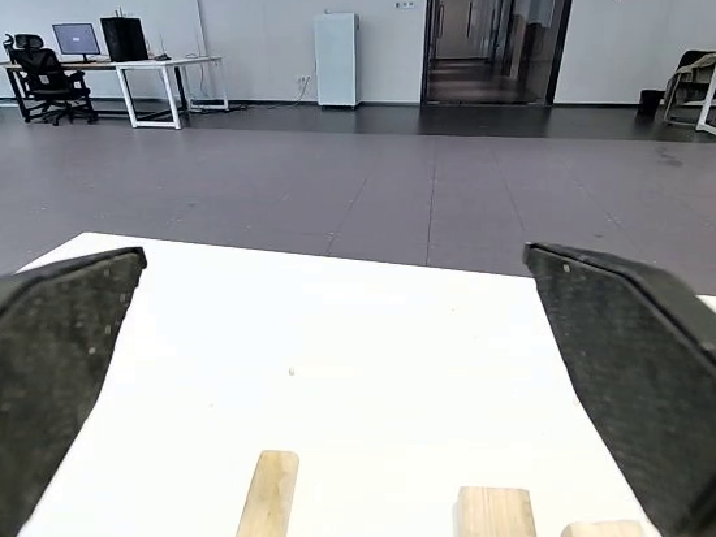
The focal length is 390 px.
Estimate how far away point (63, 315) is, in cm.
7.0
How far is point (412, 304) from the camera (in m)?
0.40
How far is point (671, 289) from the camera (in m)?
0.06
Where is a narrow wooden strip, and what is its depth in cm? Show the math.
Position in the image: (264, 520)
Endpoints: (248, 495), (290, 502)
Size in pixels = sqrt((290 - 248)^2 + (502 - 495)^2) = 43 px
Real size: about 2.4 cm
Depth = focal length * real size / size in pixels = 390 * 2.4 / 43 = 21.8 cm
